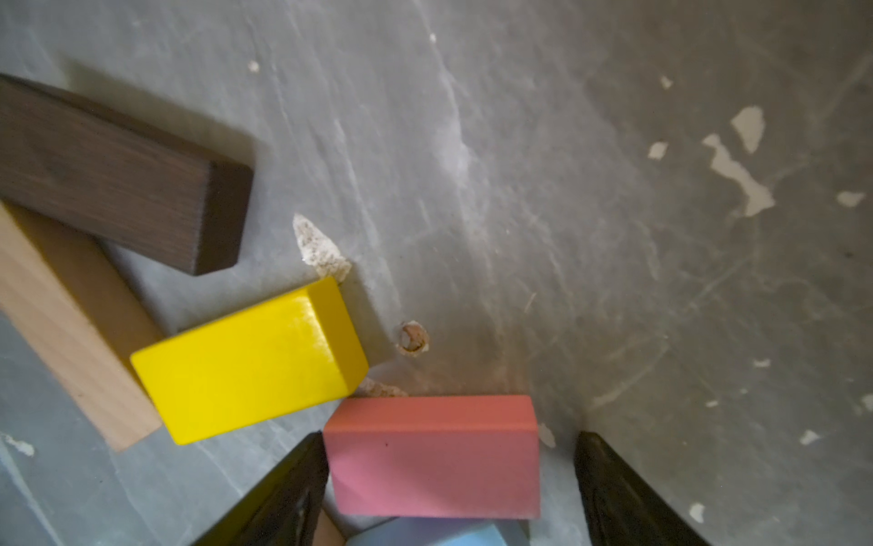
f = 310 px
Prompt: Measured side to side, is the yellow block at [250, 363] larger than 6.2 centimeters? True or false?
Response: false

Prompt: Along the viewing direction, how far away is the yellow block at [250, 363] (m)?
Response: roughly 0.084 meters

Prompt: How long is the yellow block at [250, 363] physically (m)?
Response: roughly 0.062 meters

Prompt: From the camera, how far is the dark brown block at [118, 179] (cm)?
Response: roughly 7.7 centimeters

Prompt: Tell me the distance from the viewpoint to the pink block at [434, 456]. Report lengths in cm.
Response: roughly 8.6 centimeters

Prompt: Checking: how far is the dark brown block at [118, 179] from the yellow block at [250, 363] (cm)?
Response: roughly 5.4 centimeters

